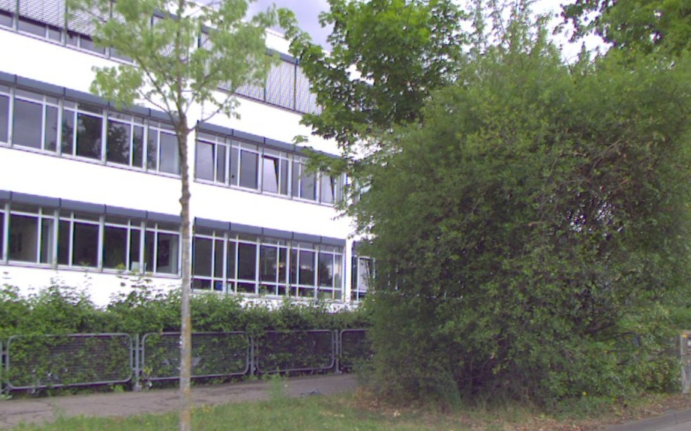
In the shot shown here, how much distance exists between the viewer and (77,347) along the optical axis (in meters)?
11.4

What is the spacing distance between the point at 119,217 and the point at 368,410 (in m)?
20.6

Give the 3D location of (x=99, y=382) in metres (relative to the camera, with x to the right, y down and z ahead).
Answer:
(-4.03, 2.63, 11.67)

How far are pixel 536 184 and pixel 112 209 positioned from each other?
64.9 feet

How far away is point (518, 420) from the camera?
331 inches

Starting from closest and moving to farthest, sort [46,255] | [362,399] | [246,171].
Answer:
[362,399] < [46,255] < [246,171]

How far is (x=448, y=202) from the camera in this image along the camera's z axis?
8.83 meters

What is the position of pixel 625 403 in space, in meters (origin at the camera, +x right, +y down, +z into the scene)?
(3.59, 2.36, 9.94)

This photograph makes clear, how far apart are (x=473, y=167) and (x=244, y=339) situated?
6.82 metres

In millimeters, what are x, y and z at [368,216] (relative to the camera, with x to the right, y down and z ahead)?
(291, 20, 10212)

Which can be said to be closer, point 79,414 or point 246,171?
point 79,414

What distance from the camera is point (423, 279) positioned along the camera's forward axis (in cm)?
1037

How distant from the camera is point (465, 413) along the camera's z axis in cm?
890

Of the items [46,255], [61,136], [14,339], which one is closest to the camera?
[14,339]

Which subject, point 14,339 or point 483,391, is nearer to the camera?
point 483,391

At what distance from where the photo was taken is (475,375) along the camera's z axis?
9.52 m

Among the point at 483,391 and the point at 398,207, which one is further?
the point at 483,391

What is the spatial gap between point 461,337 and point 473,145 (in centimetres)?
252

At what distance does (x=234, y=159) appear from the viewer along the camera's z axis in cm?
3493

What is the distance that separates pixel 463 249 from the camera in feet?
31.8

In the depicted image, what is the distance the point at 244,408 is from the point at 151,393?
9.47ft

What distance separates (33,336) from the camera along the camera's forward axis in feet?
35.2

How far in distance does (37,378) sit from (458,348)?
20.7 ft
